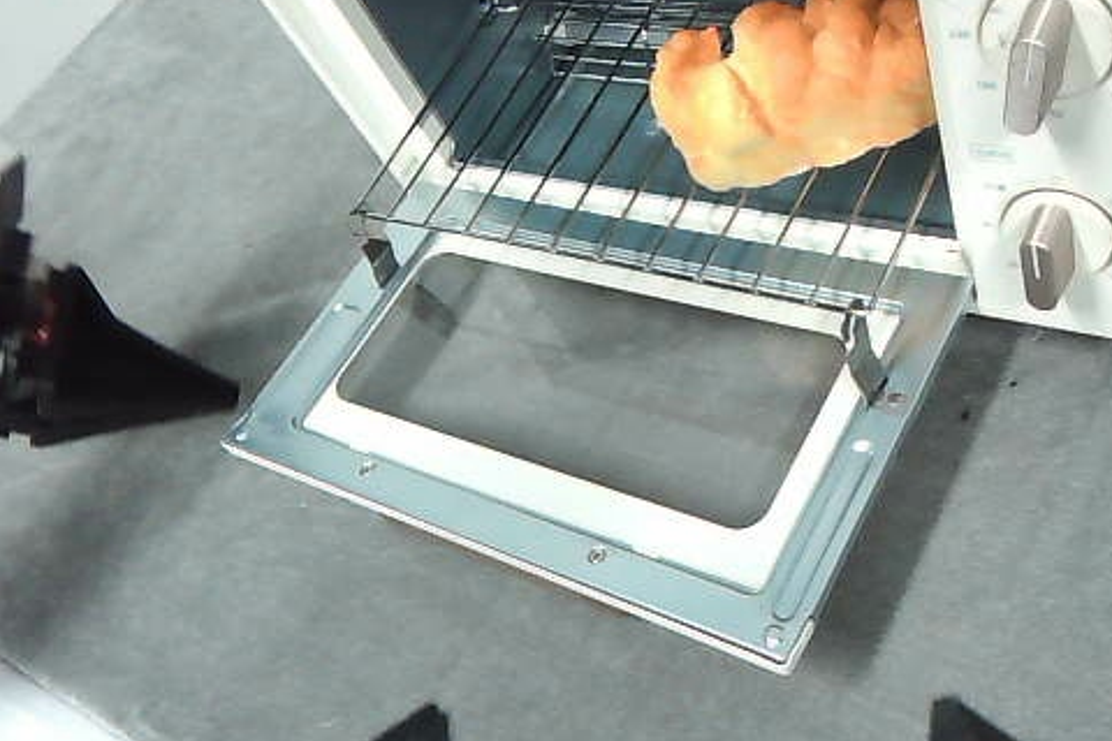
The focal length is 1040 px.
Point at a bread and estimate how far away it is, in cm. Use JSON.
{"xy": [821, 84], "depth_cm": 35.1}
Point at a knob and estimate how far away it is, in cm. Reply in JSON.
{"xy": [1064, 235], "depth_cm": 32.4}
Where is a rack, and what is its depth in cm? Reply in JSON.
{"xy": [533, 147], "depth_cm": 51.1}
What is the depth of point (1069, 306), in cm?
36.2
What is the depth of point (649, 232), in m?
0.467
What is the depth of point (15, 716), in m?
0.479
